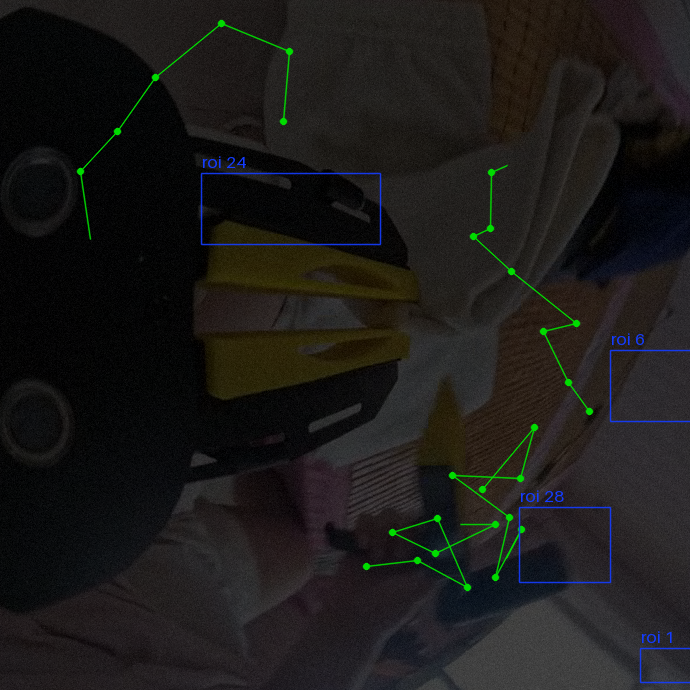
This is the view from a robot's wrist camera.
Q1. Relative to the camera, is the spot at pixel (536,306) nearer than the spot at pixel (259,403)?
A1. No.

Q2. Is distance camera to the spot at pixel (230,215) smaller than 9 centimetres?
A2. Yes.

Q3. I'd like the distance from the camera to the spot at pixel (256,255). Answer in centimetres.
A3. 7.2

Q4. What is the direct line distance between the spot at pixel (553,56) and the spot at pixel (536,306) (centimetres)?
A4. 54.8

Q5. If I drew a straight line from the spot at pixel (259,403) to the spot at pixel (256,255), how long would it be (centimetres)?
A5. 3.4

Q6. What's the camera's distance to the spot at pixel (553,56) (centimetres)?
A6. 32.6

